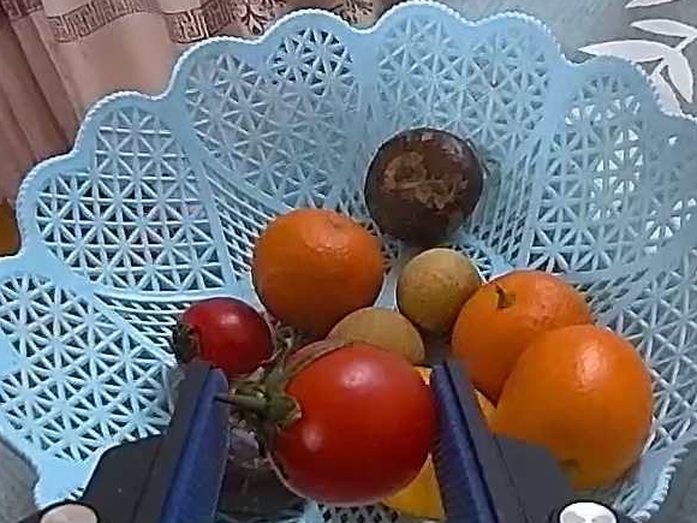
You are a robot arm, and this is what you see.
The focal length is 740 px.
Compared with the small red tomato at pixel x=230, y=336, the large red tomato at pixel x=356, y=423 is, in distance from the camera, closer.
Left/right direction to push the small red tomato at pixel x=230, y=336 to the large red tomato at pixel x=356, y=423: right.
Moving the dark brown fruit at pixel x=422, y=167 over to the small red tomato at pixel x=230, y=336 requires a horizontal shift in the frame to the left.
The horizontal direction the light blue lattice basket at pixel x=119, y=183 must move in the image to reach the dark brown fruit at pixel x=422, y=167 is right.
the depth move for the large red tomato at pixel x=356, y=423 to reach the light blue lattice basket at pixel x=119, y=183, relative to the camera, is farther
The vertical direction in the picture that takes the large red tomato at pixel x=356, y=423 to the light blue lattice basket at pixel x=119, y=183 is up.
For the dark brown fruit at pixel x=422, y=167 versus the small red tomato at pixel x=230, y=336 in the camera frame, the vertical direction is up.
